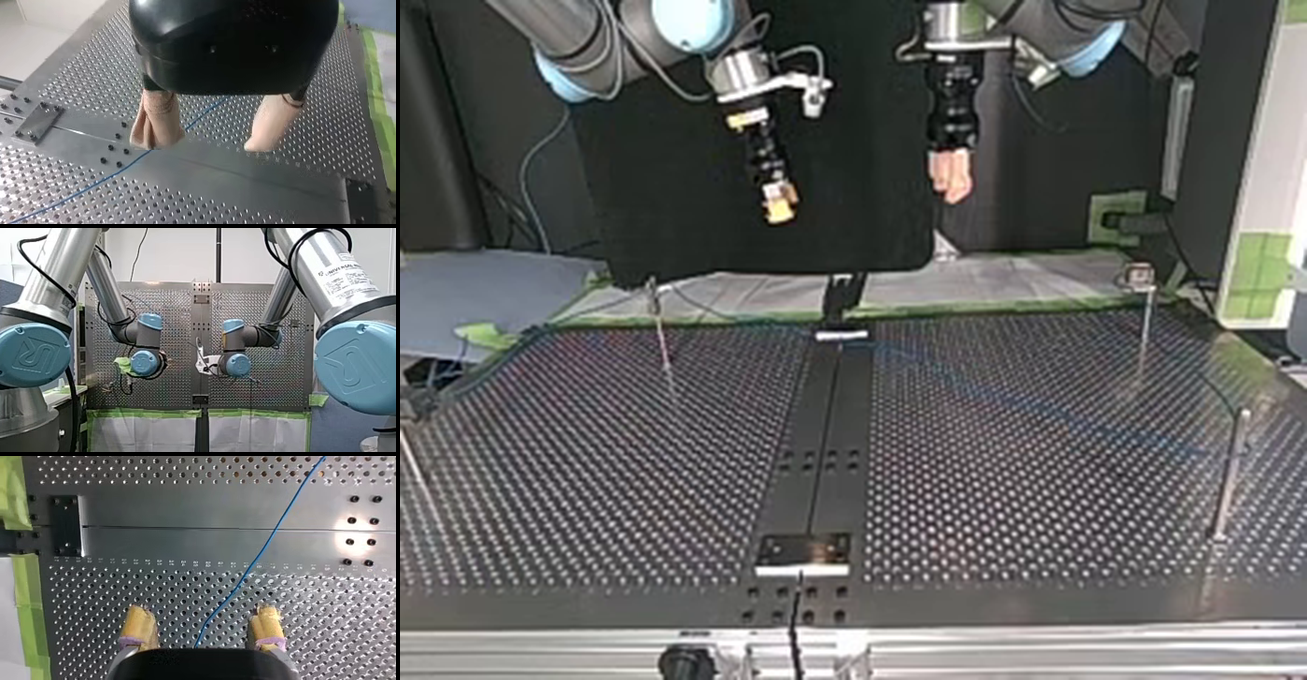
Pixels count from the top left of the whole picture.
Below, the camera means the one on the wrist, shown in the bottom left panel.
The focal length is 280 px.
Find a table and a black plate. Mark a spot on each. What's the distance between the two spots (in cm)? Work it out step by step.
Table: at (117, 582), depth ≈ 47.2 cm
Black plate: at (67, 526), depth ≈ 45.9 cm
Offset in the image plane ≈ 11.9 cm
Depth offset = 47.2 − 45.9 = 1.3 cm
Distance = √(offset in the image plane² + depth offset²) = √(11.9² + 1.3²) = 12.0 cm
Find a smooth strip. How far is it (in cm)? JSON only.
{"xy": [187, 517], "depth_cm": 43.5}
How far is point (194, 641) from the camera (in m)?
0.478
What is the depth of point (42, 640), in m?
0.515
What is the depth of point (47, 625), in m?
0.507
